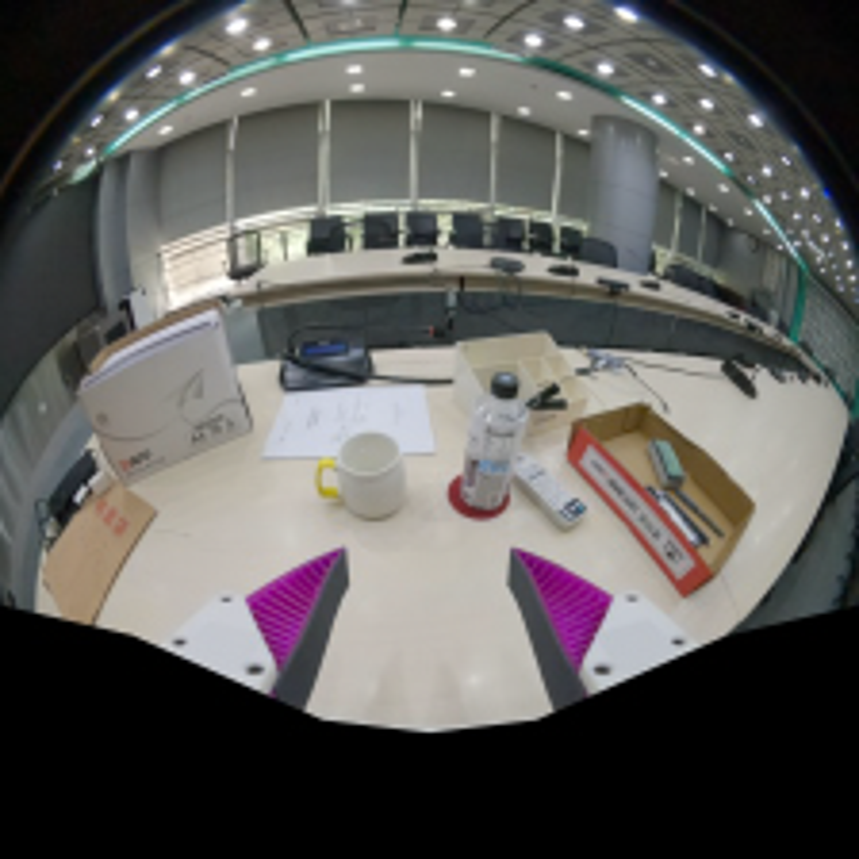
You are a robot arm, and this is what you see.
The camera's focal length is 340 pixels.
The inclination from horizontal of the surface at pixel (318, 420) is 1°.
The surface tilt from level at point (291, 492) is 0°.
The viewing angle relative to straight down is 51°.
